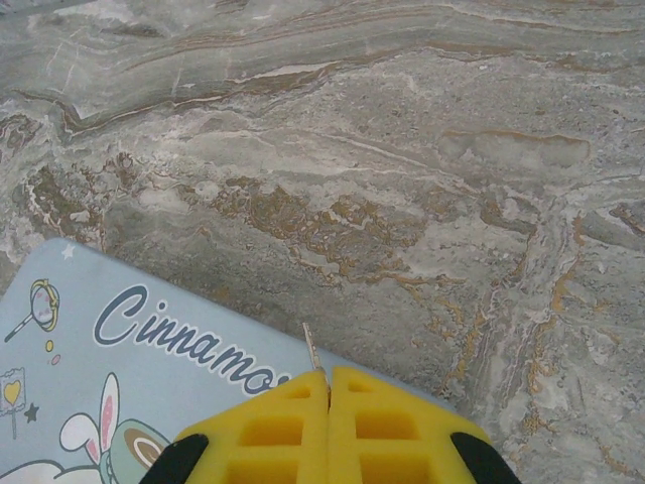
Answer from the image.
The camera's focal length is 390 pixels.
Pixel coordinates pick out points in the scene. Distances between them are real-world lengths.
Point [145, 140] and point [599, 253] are 270 mm apart.
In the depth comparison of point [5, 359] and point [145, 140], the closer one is point [5, 359].
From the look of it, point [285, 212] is 218 mm from the camera.
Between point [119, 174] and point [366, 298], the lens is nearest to point [366, 298].
